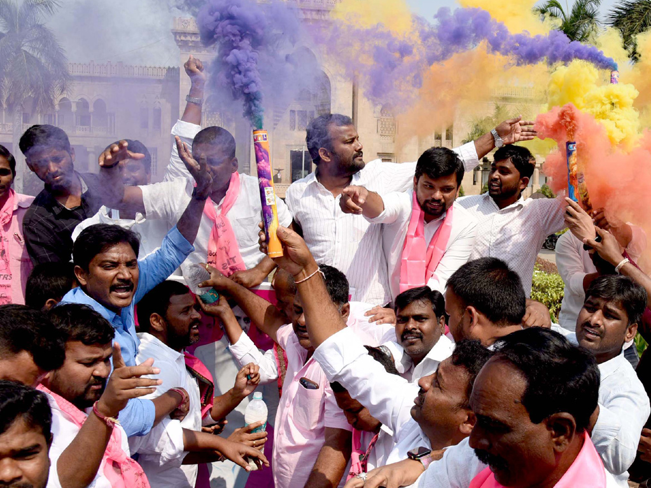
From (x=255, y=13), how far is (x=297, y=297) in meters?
1.95

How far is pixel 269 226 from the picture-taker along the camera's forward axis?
3.21m

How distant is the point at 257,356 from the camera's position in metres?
4.52

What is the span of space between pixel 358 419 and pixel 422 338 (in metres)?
0.60

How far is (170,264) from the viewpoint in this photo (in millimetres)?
4210

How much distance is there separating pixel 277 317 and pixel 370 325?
2.36 ft

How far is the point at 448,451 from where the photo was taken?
7.92 ft

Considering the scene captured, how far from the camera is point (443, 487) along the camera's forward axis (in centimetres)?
233

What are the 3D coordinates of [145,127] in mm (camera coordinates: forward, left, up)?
(5235, 1406, 910)

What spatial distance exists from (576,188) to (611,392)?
1.91 meters

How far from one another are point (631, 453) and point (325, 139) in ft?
10.1

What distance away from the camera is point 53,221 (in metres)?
4.56

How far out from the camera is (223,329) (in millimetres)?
4897

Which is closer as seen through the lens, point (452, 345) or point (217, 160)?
point (452, 345)

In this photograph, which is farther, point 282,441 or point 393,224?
point 393,224

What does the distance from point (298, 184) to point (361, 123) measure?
2.22 m

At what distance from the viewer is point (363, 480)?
8.51 ft

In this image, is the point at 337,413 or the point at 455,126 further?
the point at 455,126

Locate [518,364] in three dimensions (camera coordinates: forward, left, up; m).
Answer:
(1.95, -0.57, -0.35)

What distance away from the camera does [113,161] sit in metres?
4.38

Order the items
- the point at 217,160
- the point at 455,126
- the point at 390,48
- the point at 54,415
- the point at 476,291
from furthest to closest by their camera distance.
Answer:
the point at 455,126 → the point at 390,48 → the point at 217,160 → the point at 476,291 → the point at 54,415

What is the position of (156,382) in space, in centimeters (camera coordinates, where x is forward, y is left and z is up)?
(265, 67, -55)

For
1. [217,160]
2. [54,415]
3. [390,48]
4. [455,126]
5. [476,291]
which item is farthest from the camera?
[455,126]
